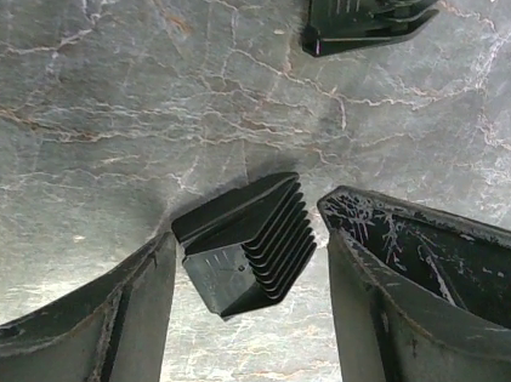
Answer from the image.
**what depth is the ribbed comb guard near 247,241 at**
14.8 cm

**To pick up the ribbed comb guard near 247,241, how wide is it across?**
4.6 cm

